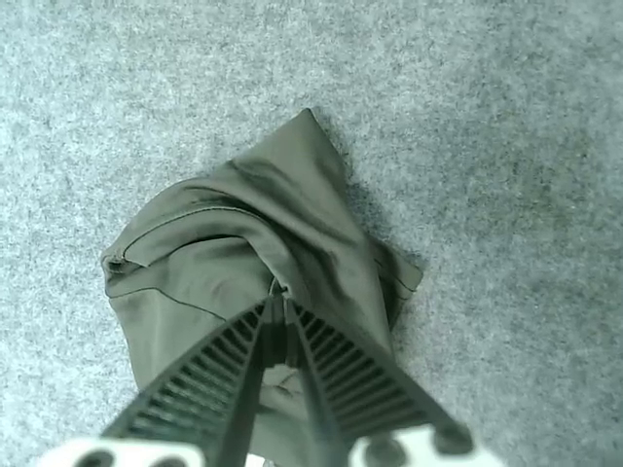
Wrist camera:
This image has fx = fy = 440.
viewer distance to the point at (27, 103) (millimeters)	287
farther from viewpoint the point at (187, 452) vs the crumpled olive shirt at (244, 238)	crumpled olive shirt at (244, 238)
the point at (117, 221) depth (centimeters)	27.9
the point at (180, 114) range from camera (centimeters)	27.3
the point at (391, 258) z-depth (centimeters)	24.5
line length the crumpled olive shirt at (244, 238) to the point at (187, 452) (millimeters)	159
